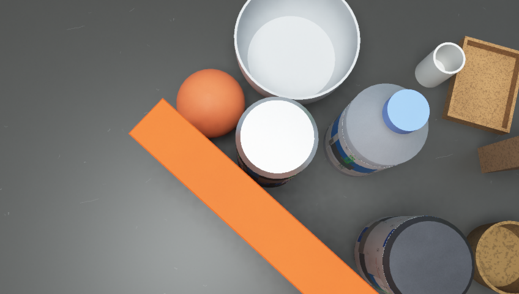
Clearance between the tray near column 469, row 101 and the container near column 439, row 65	0.8 cm
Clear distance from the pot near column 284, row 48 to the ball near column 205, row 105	0.8 cm
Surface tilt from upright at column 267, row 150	90 degrees
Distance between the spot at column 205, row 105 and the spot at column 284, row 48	12.3 cm
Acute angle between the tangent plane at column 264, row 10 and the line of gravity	15 degrees
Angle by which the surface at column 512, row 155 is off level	90 degrees
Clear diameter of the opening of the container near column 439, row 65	2.7 cm
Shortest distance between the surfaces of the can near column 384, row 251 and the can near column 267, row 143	8.6 cm
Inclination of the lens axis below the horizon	82 degrees
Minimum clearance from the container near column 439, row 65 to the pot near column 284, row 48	7.5 cm
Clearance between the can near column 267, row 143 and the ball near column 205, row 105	0.8 cm
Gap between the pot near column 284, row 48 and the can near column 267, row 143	1.3 cm
